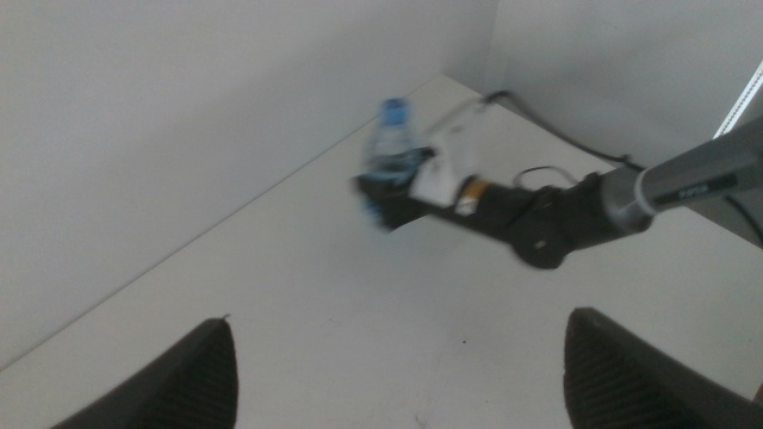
How far would my fingertips travel in a straight line to get to the bottle near (x=388, y=137)? Roughly is fine. -> 44 centimetres.
